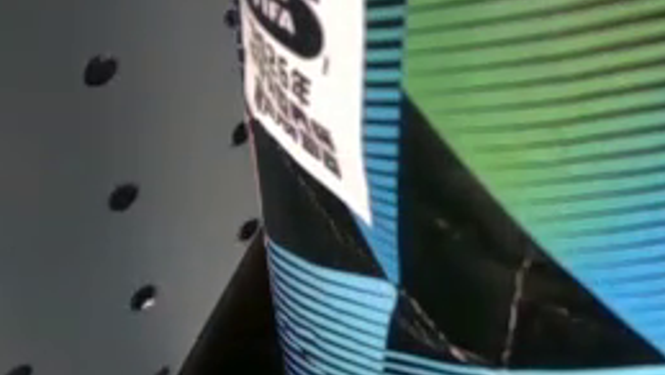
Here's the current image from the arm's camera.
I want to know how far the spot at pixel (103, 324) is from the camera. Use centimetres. 16.3 centimetres.
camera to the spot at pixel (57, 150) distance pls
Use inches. 5.3 inches.
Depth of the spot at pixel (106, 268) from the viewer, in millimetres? 156 millimetres.
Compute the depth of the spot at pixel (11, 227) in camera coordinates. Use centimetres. 13.7 centimetres.
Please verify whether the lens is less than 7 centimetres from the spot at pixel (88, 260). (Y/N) N.
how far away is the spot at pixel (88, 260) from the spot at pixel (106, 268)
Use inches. 0.2 inches.
